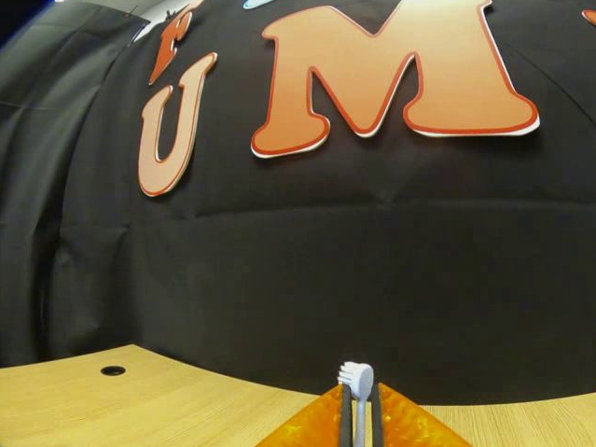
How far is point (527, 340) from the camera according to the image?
0.24 m

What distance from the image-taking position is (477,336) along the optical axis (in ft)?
0.89

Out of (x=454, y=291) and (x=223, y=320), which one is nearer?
(x=454, y=291)

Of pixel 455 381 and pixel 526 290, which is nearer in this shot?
pixel 526 290

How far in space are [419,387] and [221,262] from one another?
35.6 cm

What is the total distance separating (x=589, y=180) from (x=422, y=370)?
329mm

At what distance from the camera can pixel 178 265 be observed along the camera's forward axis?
0.52m

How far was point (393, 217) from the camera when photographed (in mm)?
327

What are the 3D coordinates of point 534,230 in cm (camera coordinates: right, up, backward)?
(24.6, 0.0, -24.2)

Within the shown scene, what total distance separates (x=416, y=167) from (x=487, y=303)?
19.2 centimetres

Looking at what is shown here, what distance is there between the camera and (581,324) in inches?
7.98

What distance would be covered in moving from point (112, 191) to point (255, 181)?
0.53m

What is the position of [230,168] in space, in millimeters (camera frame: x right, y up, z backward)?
(-107, 98, -455)

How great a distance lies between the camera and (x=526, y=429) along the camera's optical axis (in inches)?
6.94

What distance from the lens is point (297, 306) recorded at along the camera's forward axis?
0.39 meters

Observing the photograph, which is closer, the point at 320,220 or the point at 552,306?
the point at 552,306

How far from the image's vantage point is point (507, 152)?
25.8 cm

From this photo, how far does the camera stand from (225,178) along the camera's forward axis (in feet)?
1.51

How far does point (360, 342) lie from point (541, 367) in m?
0.24

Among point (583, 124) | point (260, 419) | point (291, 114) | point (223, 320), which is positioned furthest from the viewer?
point (223, 320)

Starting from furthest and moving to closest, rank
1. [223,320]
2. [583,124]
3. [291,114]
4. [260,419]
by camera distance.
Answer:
[223,320] > [291,114] > [260,419] > [583,124]

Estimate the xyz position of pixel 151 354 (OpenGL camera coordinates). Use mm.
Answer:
(-357, -319, -572)

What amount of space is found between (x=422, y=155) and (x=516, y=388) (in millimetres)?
346
